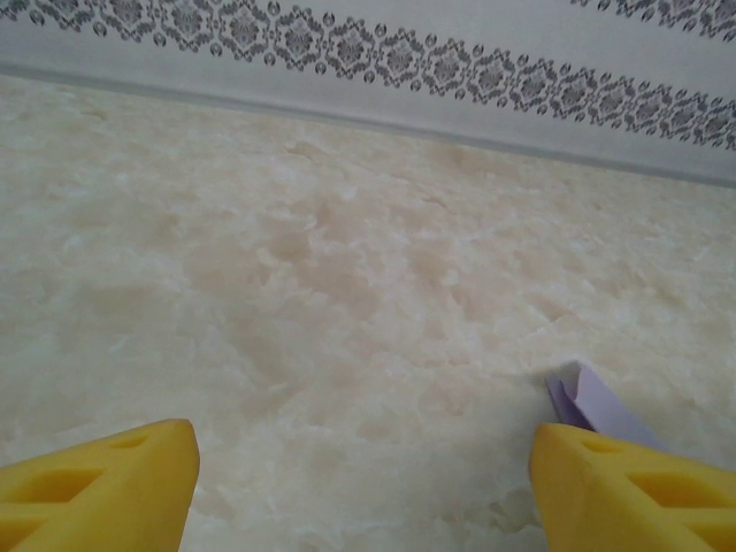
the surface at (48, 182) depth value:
15.6 in.
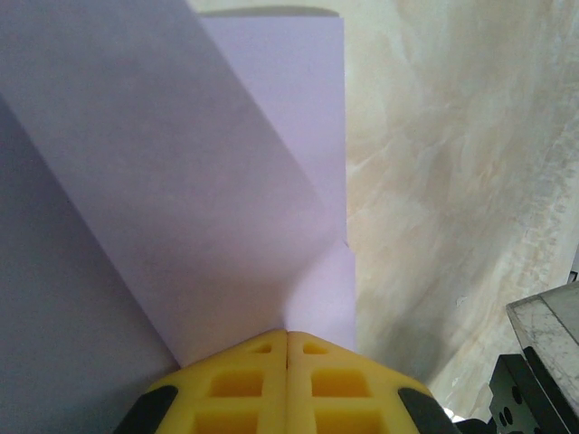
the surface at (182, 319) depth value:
2.8 in.
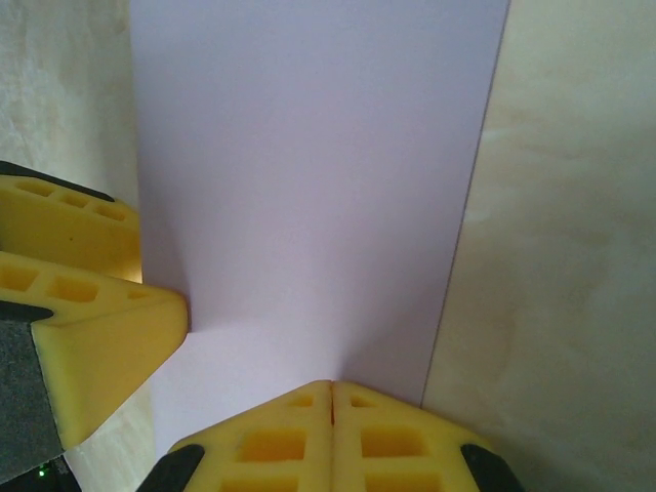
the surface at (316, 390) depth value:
3.3 in.
